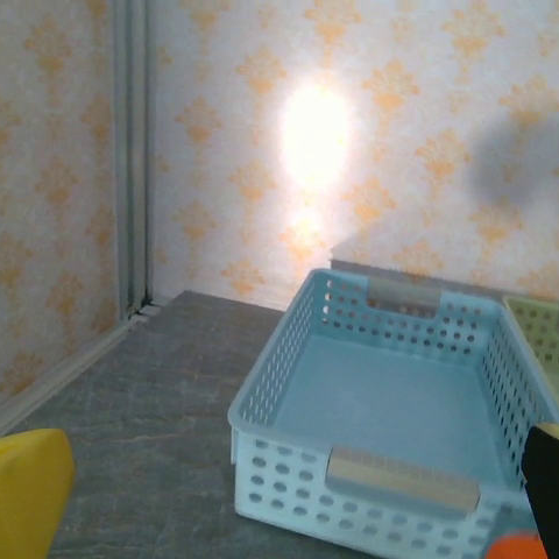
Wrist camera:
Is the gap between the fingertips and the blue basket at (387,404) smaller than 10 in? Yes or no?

no

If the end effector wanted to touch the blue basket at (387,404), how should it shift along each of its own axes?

right 3.4 in, then down 8.7 in, then forward 10.6 in

